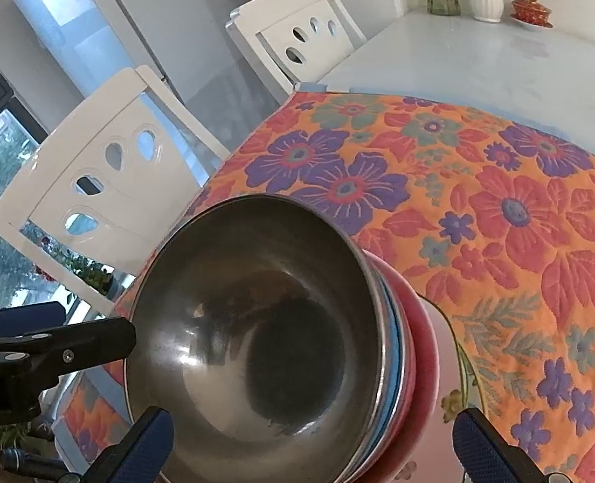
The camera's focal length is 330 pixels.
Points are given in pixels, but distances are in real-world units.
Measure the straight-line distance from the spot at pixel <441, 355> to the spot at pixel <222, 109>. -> approx. 1.199 metres
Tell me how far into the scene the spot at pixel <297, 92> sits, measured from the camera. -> approx. 0.487 metres
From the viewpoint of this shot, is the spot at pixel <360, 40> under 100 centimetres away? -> yes
